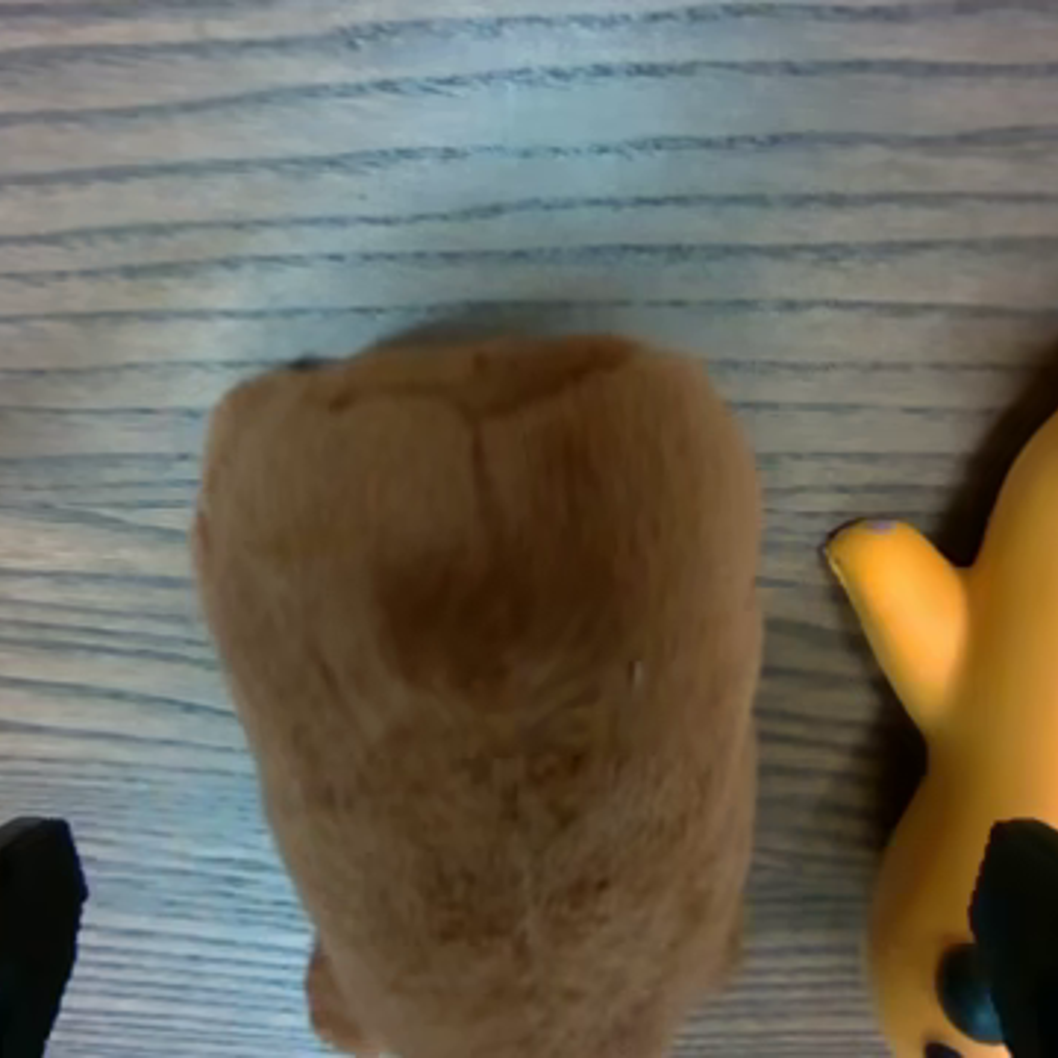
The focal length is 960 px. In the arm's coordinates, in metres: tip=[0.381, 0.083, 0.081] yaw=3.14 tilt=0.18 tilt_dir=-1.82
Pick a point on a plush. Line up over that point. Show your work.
Plush: pixel (477, 677)
Where the gripper would land: (507, 843)
Offset right in the picture ≈ -0.003 m
Offset up in the picture ≈ 0.018 m
Picture right, in the arm's axes = (cos(yaw), sin(yaw)) = (cos(3.14), sin(3.14)) = (-1.000, 0.002)
Picture up, in the arm's axes = (-sin(yaw), cos(yaw)) = (-0.002, -1.000)
Move = offset right × picture right + offset up × picture up = -0.003 × (-1.000, 0.002) + 0.018 × (-0.002, -1.000) = (0.003, -0.018) m
Target = tip + move = (0.381, 0.083) + (0.003, -0.018) = (0.384, 0.065) m
Length of the move = √(0.003² + (-0.018)²) = 0.018 m
Lined up before moving (within 0.02 m)? 0.018 < 0.02, so yes
